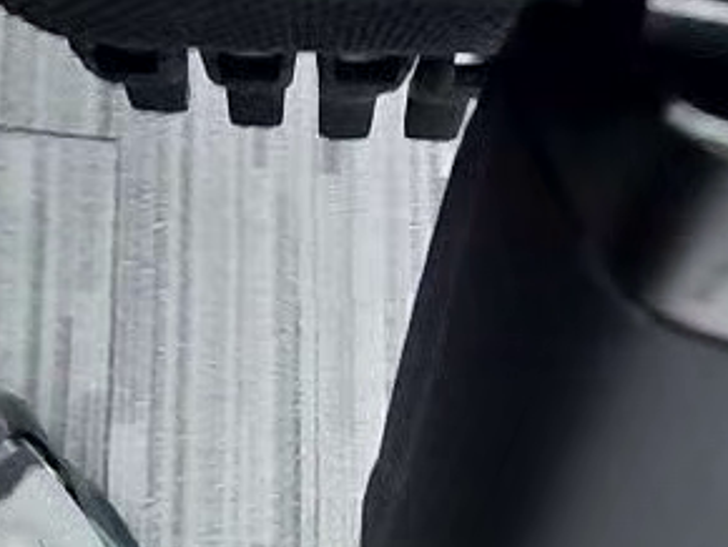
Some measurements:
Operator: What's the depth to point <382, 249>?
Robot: 0.703m
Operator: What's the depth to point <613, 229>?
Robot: 0.044m
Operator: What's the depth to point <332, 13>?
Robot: 0.061m
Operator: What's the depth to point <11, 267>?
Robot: 0.572m
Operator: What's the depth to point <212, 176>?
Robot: 0.634m
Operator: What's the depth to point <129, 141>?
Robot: 0.605m
